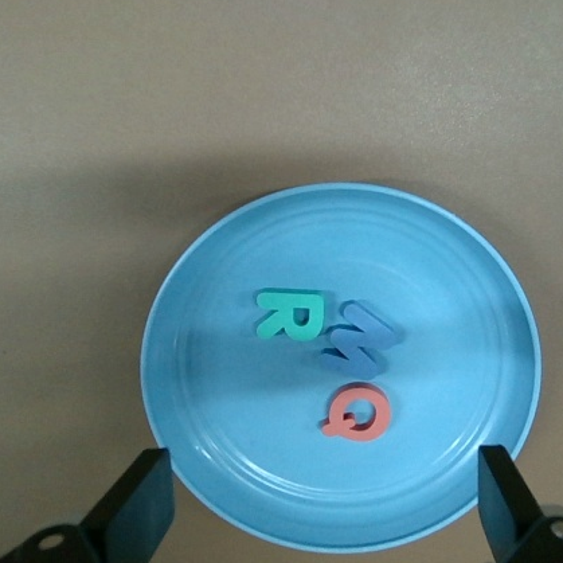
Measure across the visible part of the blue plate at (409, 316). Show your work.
Physical size ~ 19.6 cm
Edges: (217, 512), (461, 220)
Apparent size = sqrt((461 - 217)**2 + (512 - 220)**2) = 381 px
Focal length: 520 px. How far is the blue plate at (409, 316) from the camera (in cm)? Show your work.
Depth = focal length * physical size / apparent size = 520 * 19.6 / 381 = 26.8 cm
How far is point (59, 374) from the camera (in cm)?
27.9
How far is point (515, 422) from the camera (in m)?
0.269
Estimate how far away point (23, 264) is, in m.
0.265
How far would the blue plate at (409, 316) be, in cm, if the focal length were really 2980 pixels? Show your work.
Depth = focal length * physical size / apparent size = 2980 * 19.6 / 381 = 153.3 cm
